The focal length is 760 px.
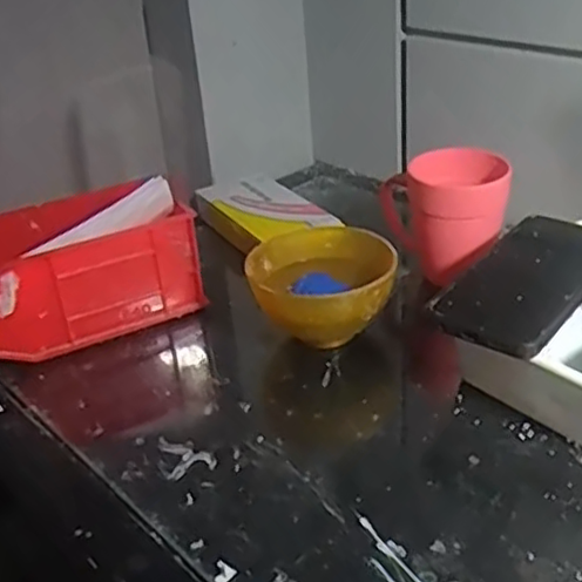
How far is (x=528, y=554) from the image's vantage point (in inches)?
15.57

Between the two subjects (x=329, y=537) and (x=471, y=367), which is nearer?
(x=329, y=537)

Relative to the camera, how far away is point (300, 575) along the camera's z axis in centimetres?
39.7

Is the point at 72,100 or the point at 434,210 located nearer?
the point at 434,210

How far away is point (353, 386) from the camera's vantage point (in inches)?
20.88

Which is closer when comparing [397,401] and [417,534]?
[417,534]

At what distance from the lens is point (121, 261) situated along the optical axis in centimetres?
56.6

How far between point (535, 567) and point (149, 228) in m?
0.348

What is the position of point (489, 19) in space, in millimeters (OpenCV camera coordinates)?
(205, -280, 769)

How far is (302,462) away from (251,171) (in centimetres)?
43.1

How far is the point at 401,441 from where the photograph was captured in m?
0.475

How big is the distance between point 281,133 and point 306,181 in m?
0.071

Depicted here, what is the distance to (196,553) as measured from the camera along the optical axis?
41.4 centimetres

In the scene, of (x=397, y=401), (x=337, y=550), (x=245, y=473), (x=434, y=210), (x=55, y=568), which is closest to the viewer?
(x=337, y=550)

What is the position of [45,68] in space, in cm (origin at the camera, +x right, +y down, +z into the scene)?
(-22.3, -20.2, 69.4)

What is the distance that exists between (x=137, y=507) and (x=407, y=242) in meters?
0.335

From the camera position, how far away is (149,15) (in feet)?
2.405

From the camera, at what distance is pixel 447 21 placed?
2.453 ft

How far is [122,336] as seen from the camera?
59.6 centimetres

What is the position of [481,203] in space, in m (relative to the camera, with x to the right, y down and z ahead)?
(0.148, -0.068, 0.580)

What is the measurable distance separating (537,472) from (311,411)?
0.150m

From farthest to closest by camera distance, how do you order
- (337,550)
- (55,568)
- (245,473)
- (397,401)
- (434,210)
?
1. (55,568)
2. (434,210)
3. (397,401)
4. (245,473)
5. (337,550)

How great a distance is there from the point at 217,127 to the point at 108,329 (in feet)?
0.950
